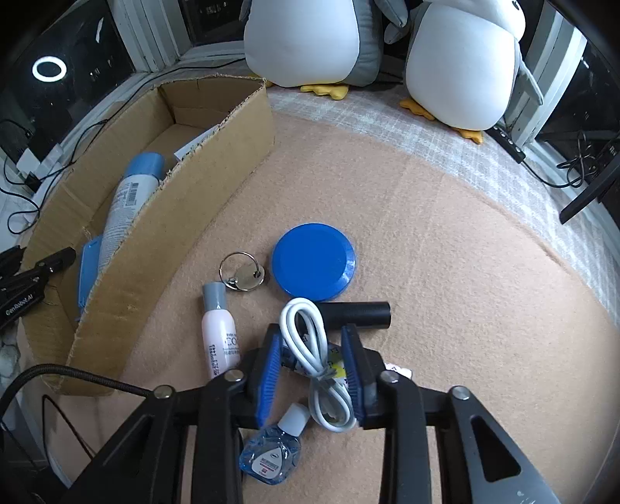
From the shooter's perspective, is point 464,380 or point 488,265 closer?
point 464,380

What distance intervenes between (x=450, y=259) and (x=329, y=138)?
145mm

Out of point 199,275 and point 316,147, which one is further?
point 316,147

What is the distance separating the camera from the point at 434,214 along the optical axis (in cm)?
16.3

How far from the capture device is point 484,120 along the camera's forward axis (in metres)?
0.17

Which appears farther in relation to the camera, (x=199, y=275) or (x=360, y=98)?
(x=360, y=98)

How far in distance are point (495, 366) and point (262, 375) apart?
0.16 m

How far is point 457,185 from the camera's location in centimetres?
17.3

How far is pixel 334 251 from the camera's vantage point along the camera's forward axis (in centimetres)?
14.0

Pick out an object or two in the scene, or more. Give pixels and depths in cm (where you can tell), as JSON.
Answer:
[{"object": "cardboard box", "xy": [174, 216], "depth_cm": 11.9}, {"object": "grey cap", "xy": [214, 296], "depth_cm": 13.3}, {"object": "coiled white USB cable", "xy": [318, 370]}, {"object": "round blue lid", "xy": [314, 267], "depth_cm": 13.8}, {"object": "small clear blue dropper bottle", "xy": [273, 454]}, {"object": "tan mat", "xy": [465, 310], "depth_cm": 13.8}]

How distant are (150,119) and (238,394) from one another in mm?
284

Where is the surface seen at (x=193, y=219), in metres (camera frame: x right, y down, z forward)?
(-0.076, -0.032, 0.138)

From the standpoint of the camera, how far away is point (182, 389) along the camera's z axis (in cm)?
12.7

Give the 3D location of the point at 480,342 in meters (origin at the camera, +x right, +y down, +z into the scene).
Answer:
(0.117, 0.051, 0.130)

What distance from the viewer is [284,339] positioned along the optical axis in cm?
11.0

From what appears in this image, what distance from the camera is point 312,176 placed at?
17.7cm

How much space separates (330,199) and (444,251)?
91 millimetres

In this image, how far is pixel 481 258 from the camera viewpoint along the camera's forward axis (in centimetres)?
15.0
